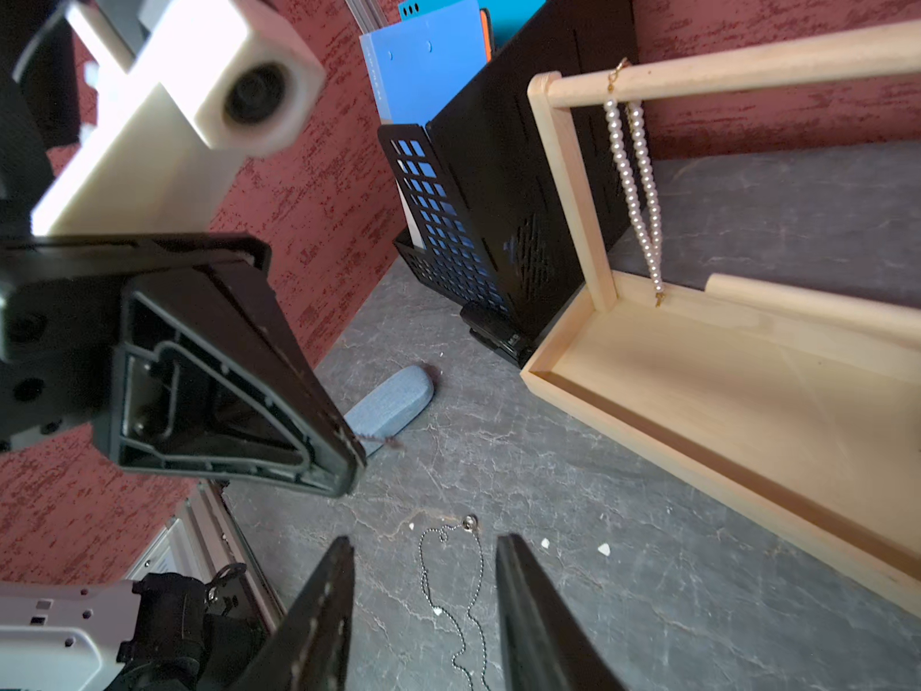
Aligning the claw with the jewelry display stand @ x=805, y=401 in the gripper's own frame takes 0.300 m right and 0.091 m down.
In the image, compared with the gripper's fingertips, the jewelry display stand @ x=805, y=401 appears higher.
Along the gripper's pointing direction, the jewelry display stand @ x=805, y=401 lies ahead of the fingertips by 0.193 m.
